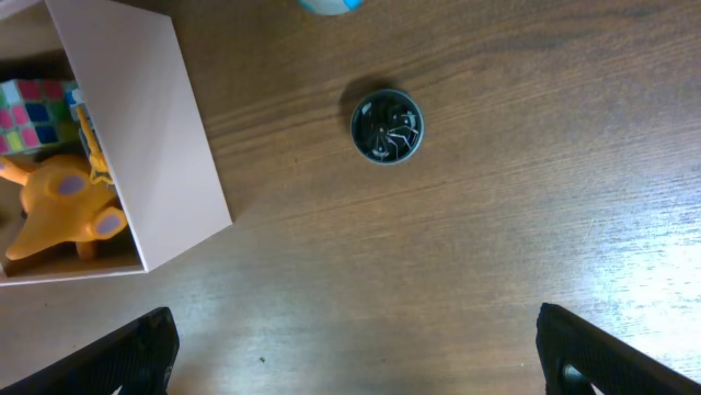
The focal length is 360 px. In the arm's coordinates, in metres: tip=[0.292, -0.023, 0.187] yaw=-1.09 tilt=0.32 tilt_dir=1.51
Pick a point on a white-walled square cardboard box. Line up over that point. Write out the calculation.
White-walled square cardboard box: pixel (117, 42)
Where the gripper would land: (417, 176)
Offset right in the picture ≈ -0.206 m
Offset up in the picture ≈ 0.097 m
Picture right, in the arm's axes = (cos(yaw), sin(yaw)) = (cos(-1.09), sin(-1.09)) = (0.462, -0.887)
Picture up, in the arm's axes = (-sin(yaw), cos(yaw)) = (0.887, 0.462)
Move = offset right * picture right + offset up * picture up = -0.206 * (0.462, -0.887) + 0.097 * (0.887, 0.462) = (-0.009, 0.228) m
Goal = tip + move = (0.292, -0.023) + (-0.009, 0.228) = (0.283, 0.205) m
Distance to move = sqrt((-0.009)^2 + 0.228^2) = 0.228 m
Lined up before moving (within 0.02 m)? 0.228 >= 0.02, so no
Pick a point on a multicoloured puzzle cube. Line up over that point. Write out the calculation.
Multicoloured puzzle cube: pixel (37, 126)
Where the gripper would land: (417, 176)
Offset right in the picture ≈ -0.323 m
Offset up in the picture ≈ 0.036 m
Picture right, in the arm's axes = (cos(yaw), sin(yaw)) = (cos(-1.09), sin(-1.09)) = (0.462, -0.887)
Picture up, in the arm's axes = (-sin(yaw), cos(yaw)) = (0.887, 0.462)
Move = offset right * picture right + offset up * picture up = -0.323 * (0.462, -0.887) + 0.036 * (0.887, 0.462) = (-0.117, 0.303) m
Goal = tip + move = (0.292, -0.023) + (-0.117, 0.303) = (0.175, 0.280) m
Distance to move = sqrt((-0.117)^2 + 0.303^2) = 0.325 m
Lined up before moving (within 0.02 m)? 0.325 >= 0.02, so no
